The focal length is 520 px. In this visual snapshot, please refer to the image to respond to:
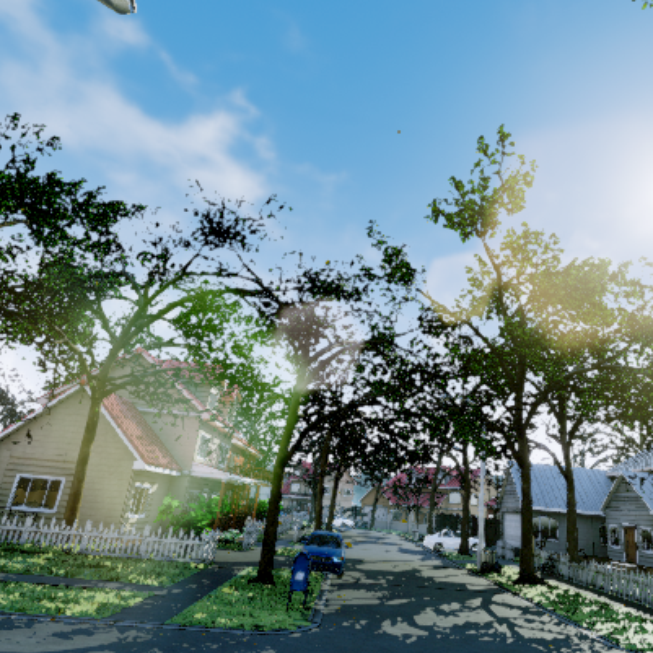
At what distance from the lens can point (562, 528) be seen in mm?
35323

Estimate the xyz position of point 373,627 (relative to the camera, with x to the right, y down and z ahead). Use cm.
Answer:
(116, 678, 1184)

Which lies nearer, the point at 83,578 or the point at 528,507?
the point at 83,578

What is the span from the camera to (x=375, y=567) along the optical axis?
24.3 metres

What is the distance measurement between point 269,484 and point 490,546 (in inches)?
788

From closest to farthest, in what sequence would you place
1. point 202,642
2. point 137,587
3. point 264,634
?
1. point 202,642
2. point 264,634
3. point 137,587

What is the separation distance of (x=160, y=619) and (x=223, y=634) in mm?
1677

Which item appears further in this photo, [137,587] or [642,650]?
[137,587]

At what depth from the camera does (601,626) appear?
1311 centimetres

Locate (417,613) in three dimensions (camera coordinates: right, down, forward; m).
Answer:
(2.54, 7.66, 13.88)

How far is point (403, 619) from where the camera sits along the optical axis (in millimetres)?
12919

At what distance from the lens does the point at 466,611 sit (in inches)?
571

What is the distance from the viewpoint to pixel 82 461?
21474 millimetres

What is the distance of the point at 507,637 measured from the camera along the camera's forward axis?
456 inches

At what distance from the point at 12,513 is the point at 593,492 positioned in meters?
35.6

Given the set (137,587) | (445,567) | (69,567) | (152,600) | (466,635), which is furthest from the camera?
(445,567)

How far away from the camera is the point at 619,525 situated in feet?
103

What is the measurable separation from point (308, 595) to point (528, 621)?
6054 millimetres

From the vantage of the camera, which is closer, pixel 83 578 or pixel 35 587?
pixel 35 587

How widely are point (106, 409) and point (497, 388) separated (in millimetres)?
19609

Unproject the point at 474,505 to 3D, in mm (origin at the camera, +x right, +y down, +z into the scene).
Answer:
(22755, 27044, 76624)

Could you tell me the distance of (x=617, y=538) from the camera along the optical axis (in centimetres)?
3167

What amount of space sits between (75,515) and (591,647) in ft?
58.9
